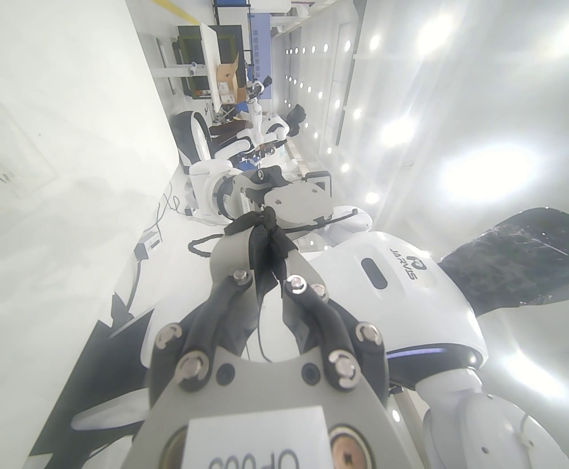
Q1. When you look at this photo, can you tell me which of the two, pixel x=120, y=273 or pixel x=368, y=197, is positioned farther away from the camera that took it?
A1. pixel x=368, y=197

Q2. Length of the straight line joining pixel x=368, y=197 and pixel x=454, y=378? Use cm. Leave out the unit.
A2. 521.7

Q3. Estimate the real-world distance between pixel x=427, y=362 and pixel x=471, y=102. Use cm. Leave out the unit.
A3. 441.7

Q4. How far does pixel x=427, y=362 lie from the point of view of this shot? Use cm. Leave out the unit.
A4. 31.1

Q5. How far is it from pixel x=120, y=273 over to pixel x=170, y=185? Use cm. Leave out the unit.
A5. 193.8

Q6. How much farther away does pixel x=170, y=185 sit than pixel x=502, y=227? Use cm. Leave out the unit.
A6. 162.4

